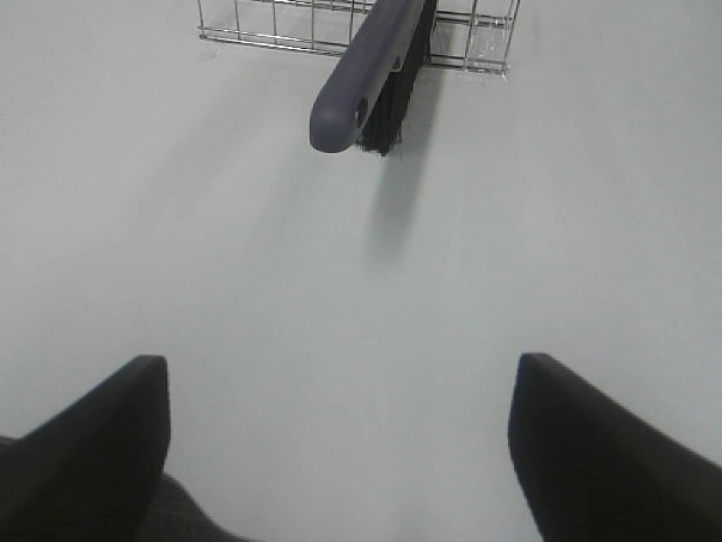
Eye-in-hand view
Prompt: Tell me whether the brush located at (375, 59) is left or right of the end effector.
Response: right

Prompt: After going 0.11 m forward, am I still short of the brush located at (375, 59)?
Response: yes

